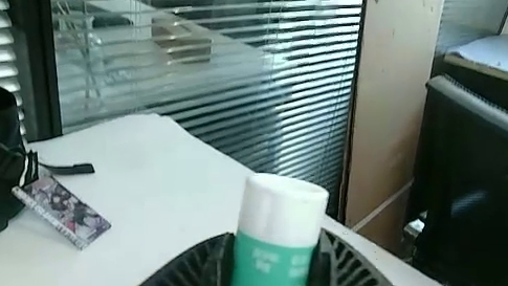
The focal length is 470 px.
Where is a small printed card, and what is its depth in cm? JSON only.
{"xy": [46, 196], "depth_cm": 53.6}
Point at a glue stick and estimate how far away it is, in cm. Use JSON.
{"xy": [283, 209], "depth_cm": 12.3}
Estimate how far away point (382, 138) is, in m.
1.24
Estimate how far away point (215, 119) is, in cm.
98.4
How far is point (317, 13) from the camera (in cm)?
107.6
